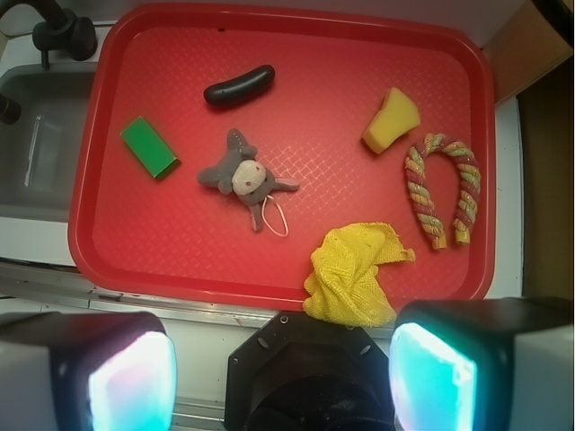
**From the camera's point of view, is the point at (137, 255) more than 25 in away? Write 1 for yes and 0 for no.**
0

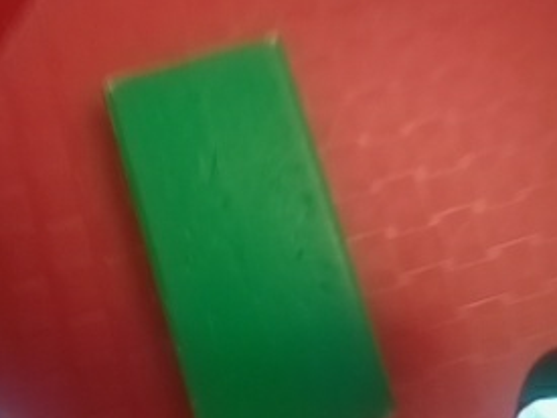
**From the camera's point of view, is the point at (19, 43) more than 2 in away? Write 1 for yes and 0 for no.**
1

